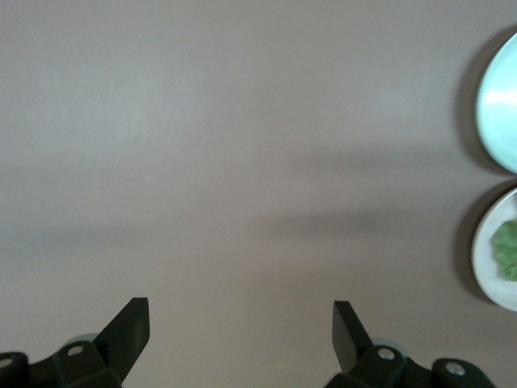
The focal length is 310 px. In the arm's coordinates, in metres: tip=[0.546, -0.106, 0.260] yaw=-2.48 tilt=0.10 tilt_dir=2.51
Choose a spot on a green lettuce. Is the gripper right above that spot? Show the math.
Green lettuce: at (505, 236)
Where the gripper would land: (248, 207)
Error right in the image ≈ 0.361 m
Error up in the image ≈ -0.049 m
Image right, in the arm's axes = (cos(yaw), sin(yaw)) = (cos(-2.48), sin(-2.48)) = (-0.789, -0.614)
Image up, in the arm's axes = (-sin(yaw), cos(yaw)) = (0.614, -0.789)
Move = error right * image right + error up * image up = 0.361 * (-0.789, -0.614) + (-0.049) * (0.614, -0.789) = (-0.315, -0.183) m
New position = tip + move = (0.546, -0.106) + (-0.315, -0.183) = (0.231, -0.289) m
Distance to move = sqrt((-0.315)^2 + (-0.183)^2) = 0.364 m
Lined up (within 0.02 m)? 0.364 >= 0.02, so no
